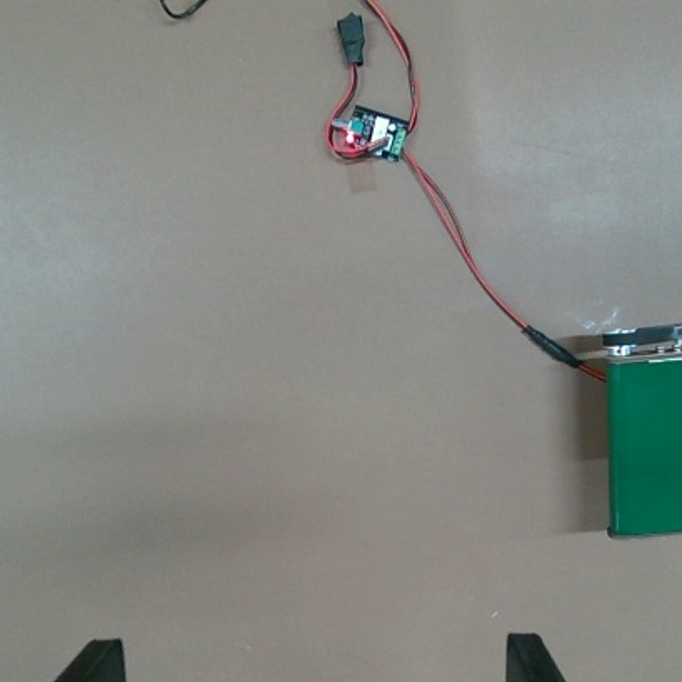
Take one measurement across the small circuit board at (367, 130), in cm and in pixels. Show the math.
Physical size ≈ 5.1 cm
Edge pixels: (347, 124), (404, 143)
Size in the image = √((404 - 347)² + (143 - 124)²) = 60 px
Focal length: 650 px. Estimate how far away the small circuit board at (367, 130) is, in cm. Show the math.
Distance from the camera = focal length × physical size / size in the image = 650 × 5.1 / 60 = 55.2 cm
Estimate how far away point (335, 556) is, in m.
0.63
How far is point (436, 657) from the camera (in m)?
0.65
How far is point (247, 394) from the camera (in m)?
0.60
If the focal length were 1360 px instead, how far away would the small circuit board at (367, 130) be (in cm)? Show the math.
Distance from the camera = focal length × physical size / size in the image = 1360 × 5.1 / 60 = 115.6 cm
